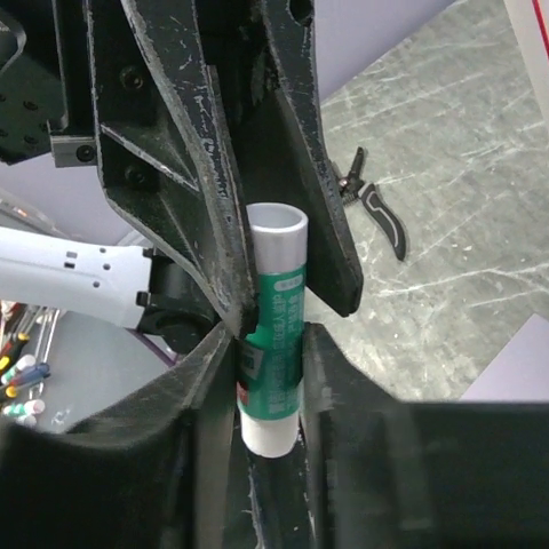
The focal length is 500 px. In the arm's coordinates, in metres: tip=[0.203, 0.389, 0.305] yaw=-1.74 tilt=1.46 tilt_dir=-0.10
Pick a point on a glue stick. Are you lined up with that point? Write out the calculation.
Glue stick: pixel (268, 376)
Spot straight below the gripper: (273, 334)
Error right in the picture ≈ 0.003 m
Error up in the picture ≈ -0.016 m
Picture right, in the arm's axes = (cos(yaw), sin(yaw)) = (cos(-1.74), sin(-1.74)) = (-0.168, -0.986)
Picture up, in the arm's axes = (-sin(yaw), cos(yaw)) = (0.986, -0.168)
Move = error right · picture right + error up · picture up = 0.003 · (-0.168, -0.986) + (-0.016) · (0.986, -0.168) = (-0.016, 0.000) m
Goal = tip + move = (0.203, 0.389) + (-0.016, 0.000) = (0.187, 0.389) m
Length of the move = √((-0.016)² + 0.000²) = 0.016 m
Lined up (within 0.02 m)? 0.016 < 0.02, so yes
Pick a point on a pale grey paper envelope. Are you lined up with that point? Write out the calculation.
Pale grey paper envelope: pixel (548, 368)
Spot straight below the gripper: (273, 334)
Error right in the picture ≈ 0.040 m
Error up in the picture ≈ 0.073 m (as if seen from straight overhead; perspective puts the point's pixel below the landing spot)
Picture right, in the arm's axes = (cos(yaw), sin(yaw)) = (cos(-1.74), sin(-1.74)) = (-0.168, -0.986)
Picture up, in the arm's axes = (-sin(yaw), cos(yaw)) = (0.986, -0.168)
Move = error right · picture right + error up · picture up = 0.040 · (-0.168, -0.986) + 0.073 · (0.986, -0.168) = (0.065, -0.052) m
Goal = tip + move = (0.203, 0.389) + (0.065, -0.052) = (0.268, 0.337) m
Length of the move = √(0.065² + (-0.052)²) = 0.083 m
Lined up (within 0.02 m)? 0.083 ≥ 0.02, so no
